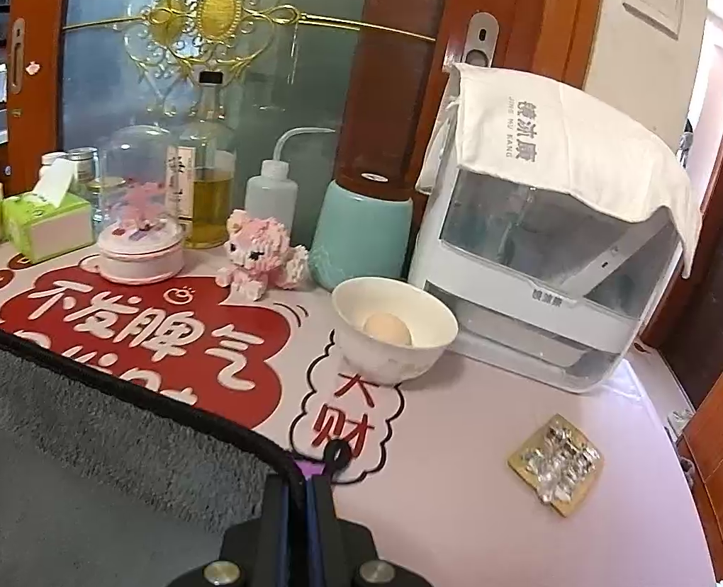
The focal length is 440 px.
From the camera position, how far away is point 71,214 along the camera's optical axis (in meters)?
0.462

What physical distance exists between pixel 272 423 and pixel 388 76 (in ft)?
1.509

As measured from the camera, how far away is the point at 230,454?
0.406ft

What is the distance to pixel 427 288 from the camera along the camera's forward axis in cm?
43.7

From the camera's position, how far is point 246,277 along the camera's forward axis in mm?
468

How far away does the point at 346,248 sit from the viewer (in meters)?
0.486

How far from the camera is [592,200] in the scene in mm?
330

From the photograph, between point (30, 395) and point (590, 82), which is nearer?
point (30, 395)

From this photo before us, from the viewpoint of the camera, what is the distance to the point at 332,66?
1.759ft

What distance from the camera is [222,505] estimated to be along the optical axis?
12.8 centimetres

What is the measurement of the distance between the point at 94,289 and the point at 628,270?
563 millimetres

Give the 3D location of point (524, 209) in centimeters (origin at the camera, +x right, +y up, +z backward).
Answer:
(15.2, 8.3, -38.2)

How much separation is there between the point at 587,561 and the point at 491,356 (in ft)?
0.791

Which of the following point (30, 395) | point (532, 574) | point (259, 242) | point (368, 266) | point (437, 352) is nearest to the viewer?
point (30, 395)

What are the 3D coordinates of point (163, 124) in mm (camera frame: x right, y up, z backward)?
(-301, 284, -608)

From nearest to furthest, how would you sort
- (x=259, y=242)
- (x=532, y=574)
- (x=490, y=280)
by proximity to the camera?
(x=532, y=574) → (x=490, y=280) → (x=259, y=242)

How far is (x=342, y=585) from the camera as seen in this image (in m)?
0.067

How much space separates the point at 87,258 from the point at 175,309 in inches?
7.03

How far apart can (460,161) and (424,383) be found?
20.5 centimetres

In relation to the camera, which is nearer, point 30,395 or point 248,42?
point 30,395

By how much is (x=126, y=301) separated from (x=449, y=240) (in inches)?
13.11

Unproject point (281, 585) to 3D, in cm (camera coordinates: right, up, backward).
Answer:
(-1.3, -5.3, -6.5)

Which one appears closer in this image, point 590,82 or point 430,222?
point 430,222
